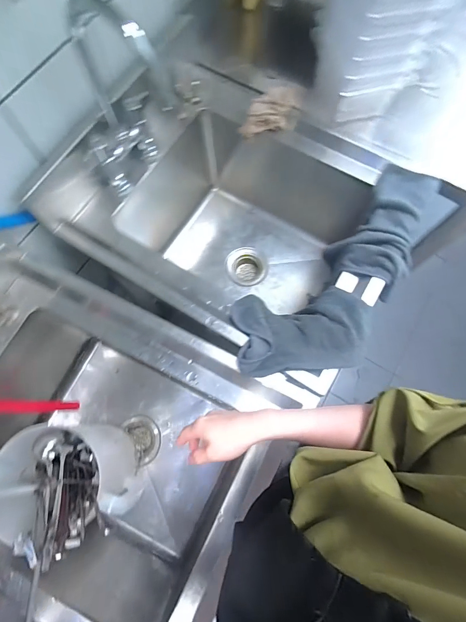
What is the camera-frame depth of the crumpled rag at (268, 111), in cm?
70.2
